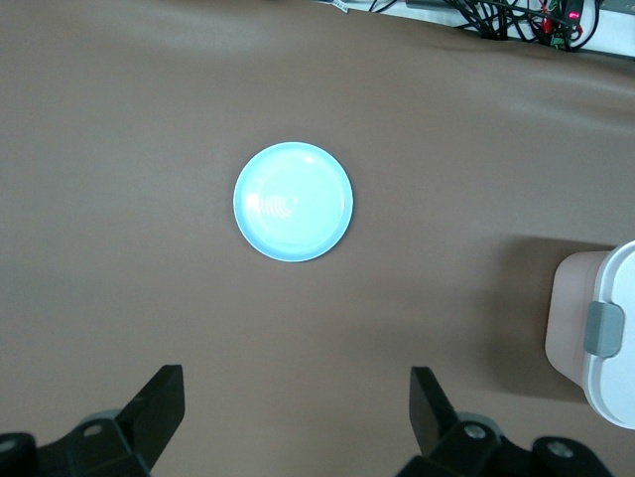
Question: Check whether the width of the blue plate is under 4 inches.
Answer: No.

